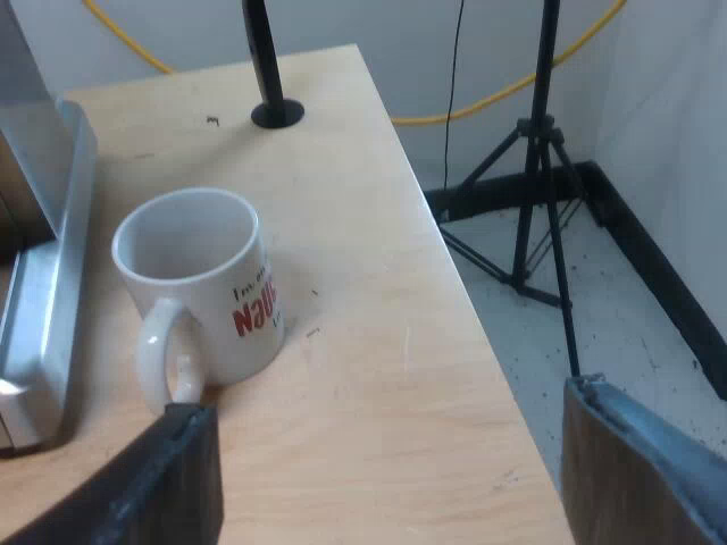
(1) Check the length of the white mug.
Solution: 11.8 centimetres.
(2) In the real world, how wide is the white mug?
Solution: 7.4 centimetres.
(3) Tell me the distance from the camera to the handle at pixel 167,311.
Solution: 36.2 centimetres.
